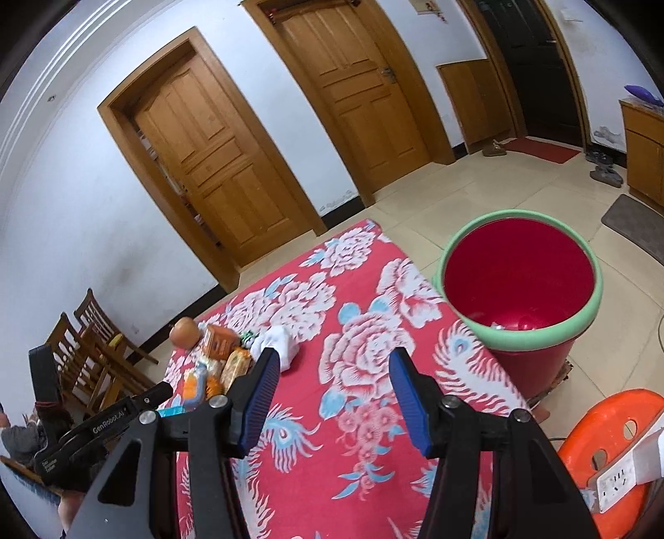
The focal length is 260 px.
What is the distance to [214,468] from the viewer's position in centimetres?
4.9

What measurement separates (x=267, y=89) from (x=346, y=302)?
69.13 inches

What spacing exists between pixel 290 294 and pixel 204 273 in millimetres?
1765

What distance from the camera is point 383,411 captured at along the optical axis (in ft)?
0.70

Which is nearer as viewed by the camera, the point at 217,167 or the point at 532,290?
the point at 532,290

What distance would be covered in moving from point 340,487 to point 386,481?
42 mm

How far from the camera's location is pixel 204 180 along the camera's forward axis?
1799 millimetres

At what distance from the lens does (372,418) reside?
0.697ft

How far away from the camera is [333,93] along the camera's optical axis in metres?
1.60

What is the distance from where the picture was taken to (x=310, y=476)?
0.623ft

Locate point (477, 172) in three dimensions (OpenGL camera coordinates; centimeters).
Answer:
(111.0, 88.6, -157.6)

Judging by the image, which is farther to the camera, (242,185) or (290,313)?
(242,185)

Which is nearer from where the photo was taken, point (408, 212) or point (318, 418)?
point (318, 418)

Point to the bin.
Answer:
(580, 319)

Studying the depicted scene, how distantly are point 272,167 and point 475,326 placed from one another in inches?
76.83

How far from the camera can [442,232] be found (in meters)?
1.28

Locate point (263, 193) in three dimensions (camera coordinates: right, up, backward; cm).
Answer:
(-56.4, 77.6, -193.0)

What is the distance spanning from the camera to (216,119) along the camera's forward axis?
4.946 feet
